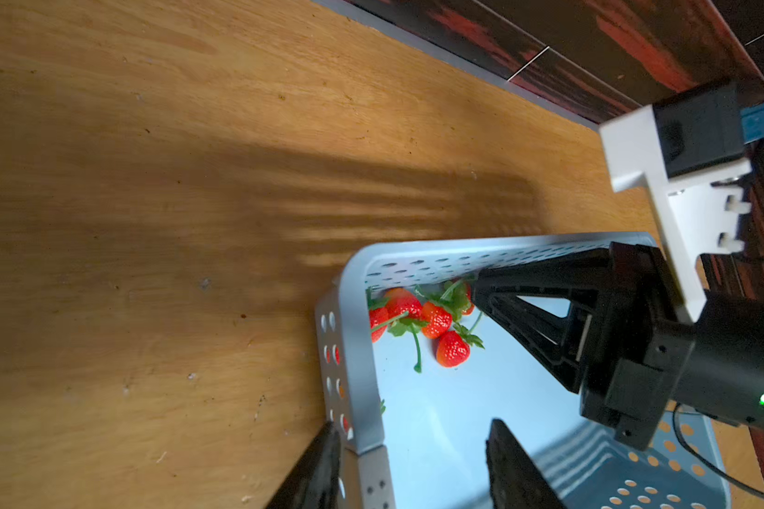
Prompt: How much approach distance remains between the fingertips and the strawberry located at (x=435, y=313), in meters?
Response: 0.112 m.

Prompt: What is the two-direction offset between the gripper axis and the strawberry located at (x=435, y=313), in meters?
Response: Right by 0.023 m, down by 0.042 m.

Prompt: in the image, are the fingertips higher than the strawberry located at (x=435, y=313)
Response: No.

